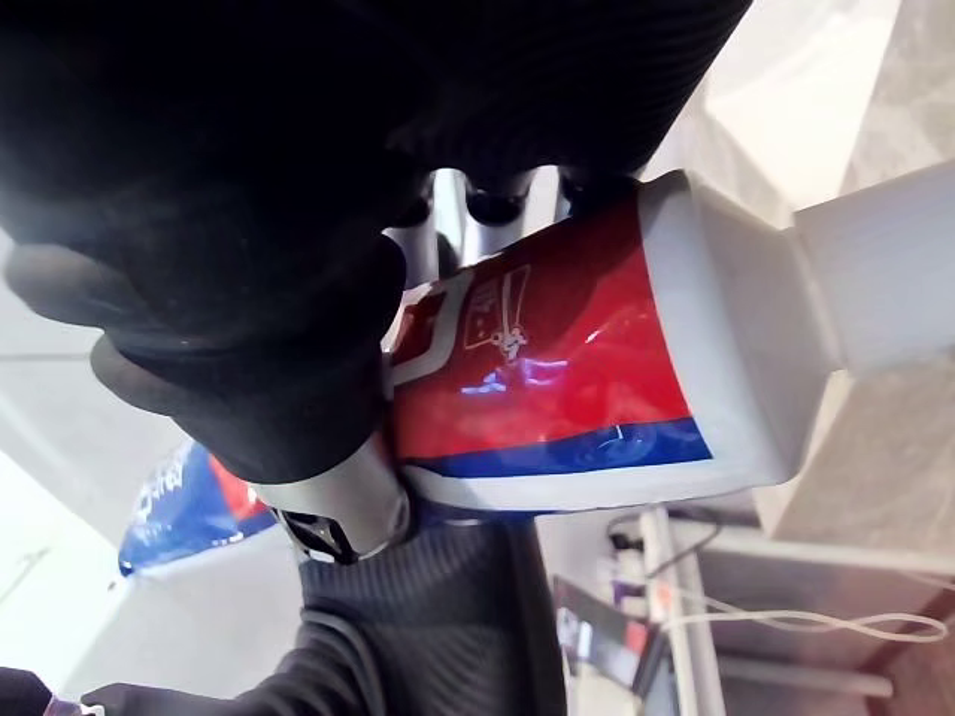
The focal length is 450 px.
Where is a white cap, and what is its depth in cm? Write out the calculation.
Pixel: (879, 269)
Endpoints: (872, 186), (927, 352)
Span in the image = sqrt((927 - 872)^2 + (352 - 186)^2) = 175 px
Real span ≈ 2.8 cm
Distance from the camera = focal length * real span / span in the image = 450 * 2.8 / 175 = 7.2 cm
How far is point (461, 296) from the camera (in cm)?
9.0
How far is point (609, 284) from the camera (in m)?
0.070
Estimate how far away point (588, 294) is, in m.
0.072
